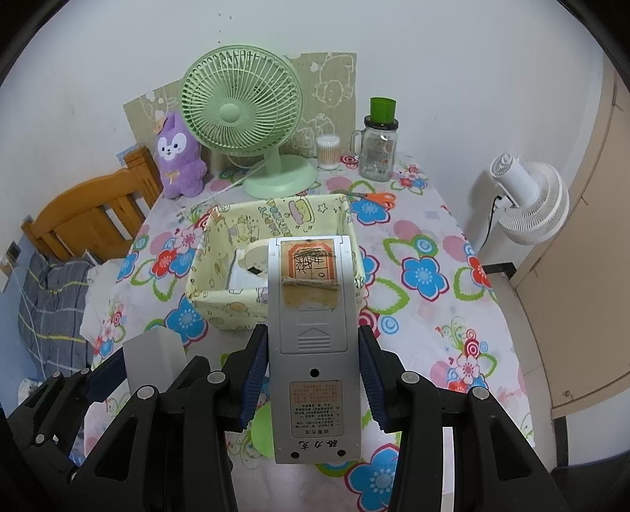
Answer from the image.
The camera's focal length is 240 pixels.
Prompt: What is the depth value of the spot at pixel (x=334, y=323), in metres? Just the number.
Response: 0.111

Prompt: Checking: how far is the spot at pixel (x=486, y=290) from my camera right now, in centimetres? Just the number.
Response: 32.3

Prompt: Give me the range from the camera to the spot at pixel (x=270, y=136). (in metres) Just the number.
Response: 0.355

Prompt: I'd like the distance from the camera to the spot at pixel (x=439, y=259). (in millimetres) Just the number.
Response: 366

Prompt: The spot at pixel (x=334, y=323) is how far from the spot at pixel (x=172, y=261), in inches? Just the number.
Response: 15.9

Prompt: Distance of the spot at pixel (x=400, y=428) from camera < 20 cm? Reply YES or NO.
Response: YES

